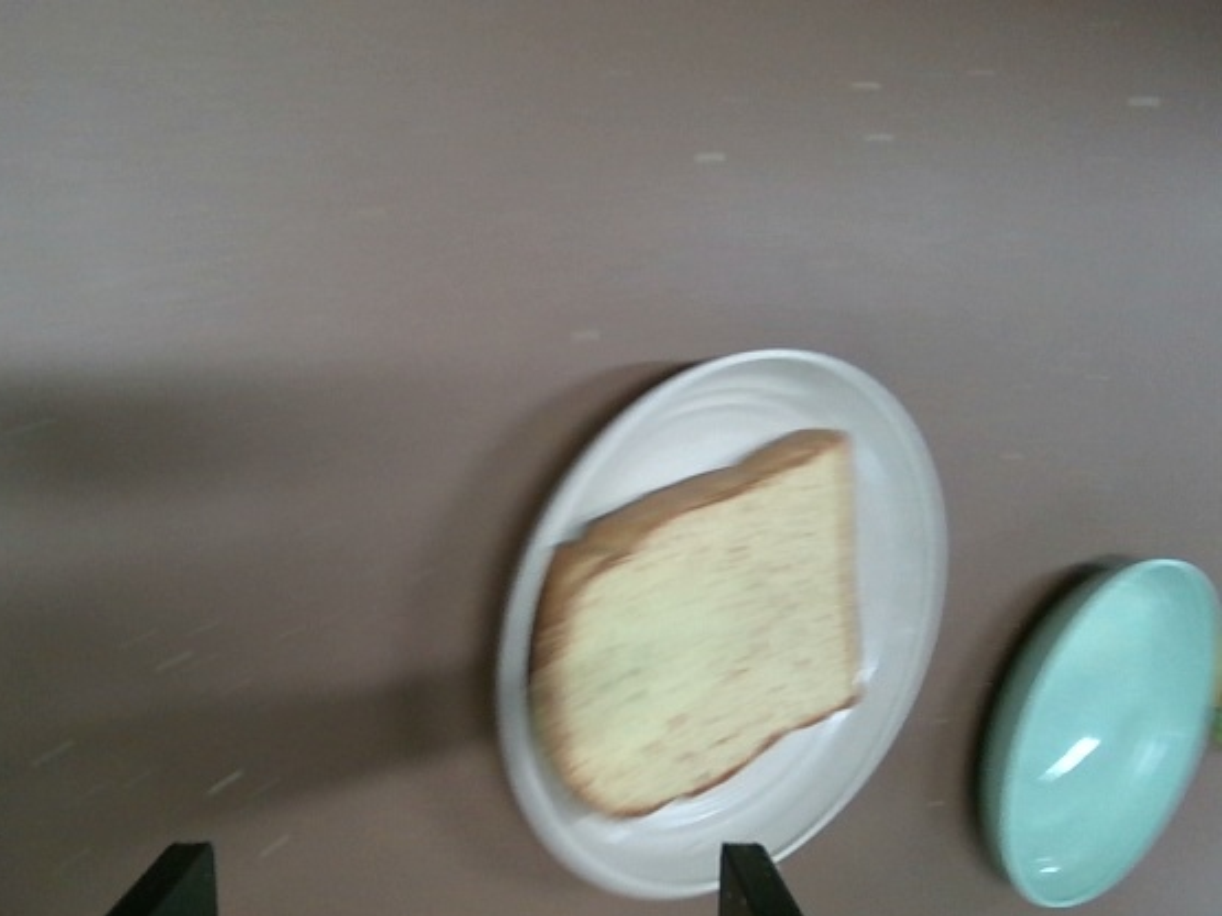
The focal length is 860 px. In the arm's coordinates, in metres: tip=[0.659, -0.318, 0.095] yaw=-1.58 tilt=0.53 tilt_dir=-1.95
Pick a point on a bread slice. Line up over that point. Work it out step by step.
Bread slice: pixel (696, 637)
Going straight down, the gripper lands at: (316, 661)
Error right in the image ~ 0.129 m
Error up in the image ~ -0.013 m (as if seen from straight overhead; perspective puts the point's pixel above the landing spot)
Image right, in the arm's axes = (cos(yaw), sin(yaw)) = (cos(-1.58), sin(-1.58)) = (-0.009, -1.000)
Image up, in the arm's axes = (-sin(yaw), cos(yaw)) = (1.000, -0.009)
Move = error right * image right + error up * image up = 0.129 * (-0.009, -1.000) + (-0.013) * (1.000, -0.009) = (-0.014, -0.129) m
Target = tip + move = (0.659, -0.318) + (-0.014, -0.129) = (0.645, -0.447) m
Distance to move = sqrt((-0.014)**2 + (-0.129)**2) = 0.130 m
Lined up before the move (within 0.02 m)? 0.130 >= 0.02, so no
